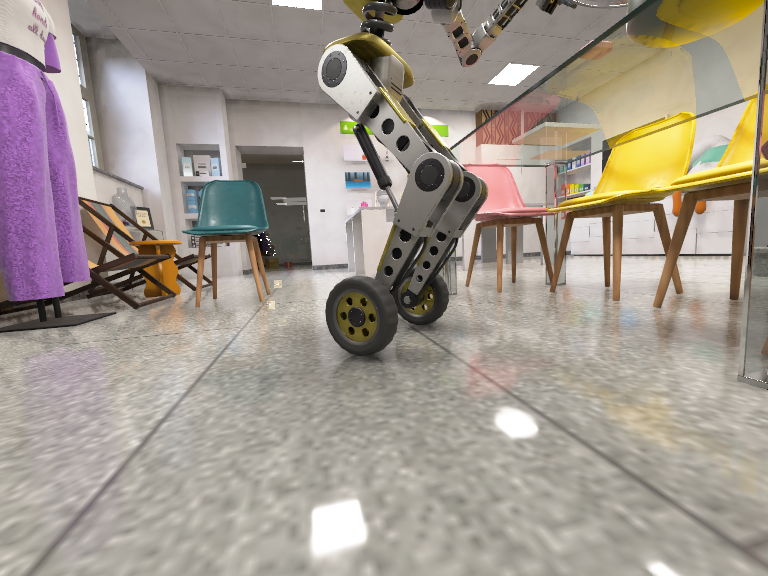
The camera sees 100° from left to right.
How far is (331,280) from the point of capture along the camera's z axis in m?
3.366

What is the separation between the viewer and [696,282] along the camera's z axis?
5.991 ft

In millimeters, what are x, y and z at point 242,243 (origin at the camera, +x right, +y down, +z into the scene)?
(-2436, -766, 5581)

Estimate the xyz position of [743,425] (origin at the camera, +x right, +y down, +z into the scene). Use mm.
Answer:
(503, 192, 453)

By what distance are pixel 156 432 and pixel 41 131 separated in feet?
5.938

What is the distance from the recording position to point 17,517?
0.357 m

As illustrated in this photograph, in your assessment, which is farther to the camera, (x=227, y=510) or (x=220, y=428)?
(x=220, y=428)

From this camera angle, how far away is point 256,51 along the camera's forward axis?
4141 millimetres

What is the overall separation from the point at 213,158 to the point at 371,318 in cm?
544.7

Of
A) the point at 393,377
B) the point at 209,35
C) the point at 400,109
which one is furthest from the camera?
the point at 209,35

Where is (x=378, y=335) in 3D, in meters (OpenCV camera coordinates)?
(-0.013, 0.117, 0.795)

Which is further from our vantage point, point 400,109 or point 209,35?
point 209,35

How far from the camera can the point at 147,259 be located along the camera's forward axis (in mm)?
2266

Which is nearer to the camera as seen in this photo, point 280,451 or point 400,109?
point 280,451

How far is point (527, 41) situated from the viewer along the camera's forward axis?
4.240 m

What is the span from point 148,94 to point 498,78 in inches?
202.10

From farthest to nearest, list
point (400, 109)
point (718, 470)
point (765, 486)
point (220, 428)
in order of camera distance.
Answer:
point (400, 109) → point (220, 428) → point (718, 470) → point (765, 486)

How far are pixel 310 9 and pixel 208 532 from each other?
179.47 inches

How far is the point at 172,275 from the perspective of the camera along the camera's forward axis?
8.960ft

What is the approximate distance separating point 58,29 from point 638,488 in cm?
464.1

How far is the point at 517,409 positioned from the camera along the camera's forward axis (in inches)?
20.90

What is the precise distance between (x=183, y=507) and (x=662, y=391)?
74.0 centimetres

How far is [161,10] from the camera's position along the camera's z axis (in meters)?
3.386
